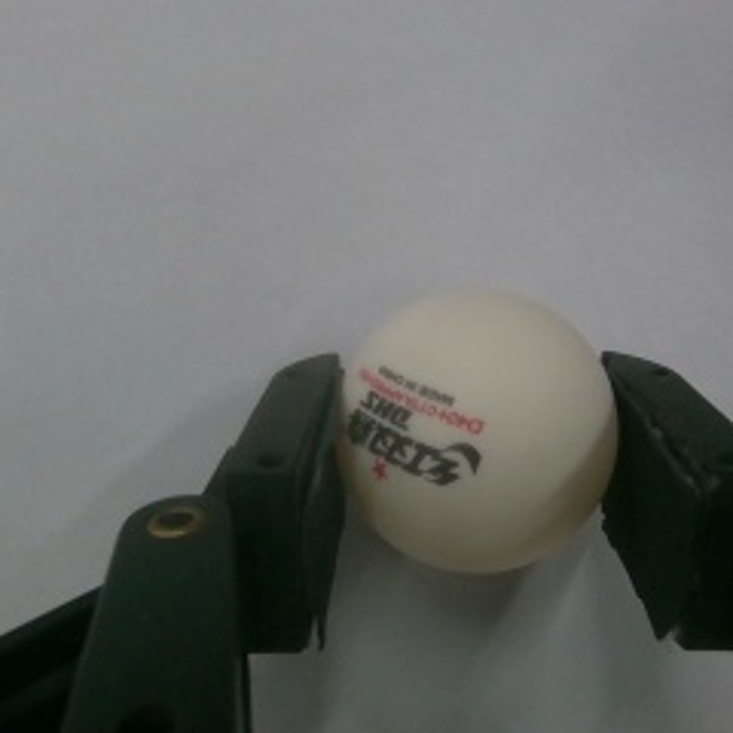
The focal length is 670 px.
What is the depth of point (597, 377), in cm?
7.8
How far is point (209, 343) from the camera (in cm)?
12.2
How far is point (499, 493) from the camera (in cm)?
6.9
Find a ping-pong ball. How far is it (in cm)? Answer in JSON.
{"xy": [481, 416], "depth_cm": 6.9}
